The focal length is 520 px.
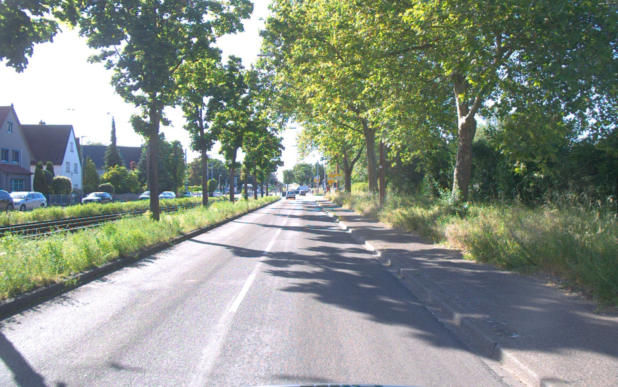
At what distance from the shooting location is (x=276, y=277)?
9.14 meters

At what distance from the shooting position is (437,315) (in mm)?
6463

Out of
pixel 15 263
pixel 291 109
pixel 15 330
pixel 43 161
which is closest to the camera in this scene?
pixel 15 330

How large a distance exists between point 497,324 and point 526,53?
5.95 m

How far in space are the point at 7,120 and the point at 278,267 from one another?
5333cm

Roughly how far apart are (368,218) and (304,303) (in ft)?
62.4

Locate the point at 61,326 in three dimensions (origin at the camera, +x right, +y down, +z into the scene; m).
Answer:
(-2.91, 1.50, 5.99)

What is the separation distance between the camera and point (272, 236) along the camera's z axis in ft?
56.5

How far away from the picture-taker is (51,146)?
67150mm

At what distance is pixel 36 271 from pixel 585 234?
8.15 m

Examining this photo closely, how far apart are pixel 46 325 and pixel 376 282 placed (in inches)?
191

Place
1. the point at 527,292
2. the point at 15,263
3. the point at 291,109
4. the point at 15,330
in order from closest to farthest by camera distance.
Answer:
the point at 15,330, the point at 527,292, the point at 15,263, the point at 291,109

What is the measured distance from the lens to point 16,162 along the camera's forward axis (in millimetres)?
55119

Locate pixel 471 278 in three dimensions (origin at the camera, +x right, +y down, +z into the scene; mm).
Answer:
(2561, 1365, 8447)

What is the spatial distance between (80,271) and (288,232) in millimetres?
10385

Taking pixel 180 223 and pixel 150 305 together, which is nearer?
pixel 150 305

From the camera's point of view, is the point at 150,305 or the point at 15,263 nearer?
the point at 150,305

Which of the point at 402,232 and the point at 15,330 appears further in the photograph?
the point at 402,232

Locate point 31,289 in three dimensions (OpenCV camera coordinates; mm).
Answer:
(-3901, 1295, 7177)

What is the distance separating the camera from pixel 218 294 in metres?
7.65

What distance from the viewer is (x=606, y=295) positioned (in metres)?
6.40

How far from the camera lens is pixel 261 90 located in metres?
32.8

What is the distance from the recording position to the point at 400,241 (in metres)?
14.6
